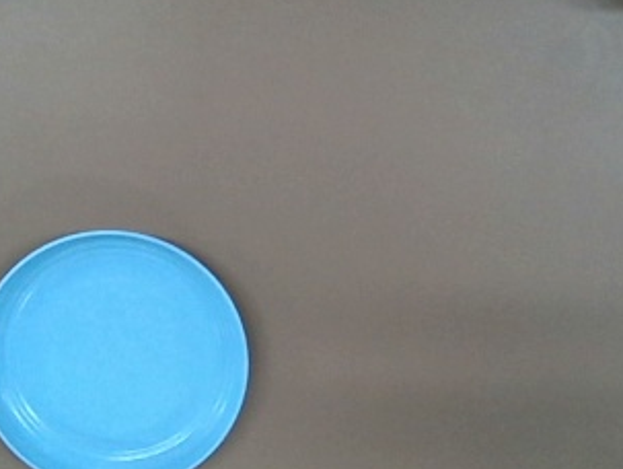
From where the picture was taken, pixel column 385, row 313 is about 0.609 metres away.
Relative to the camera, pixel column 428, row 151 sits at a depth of 0.593 metres.
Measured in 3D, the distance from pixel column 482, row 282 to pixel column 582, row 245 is 0.081 metres.
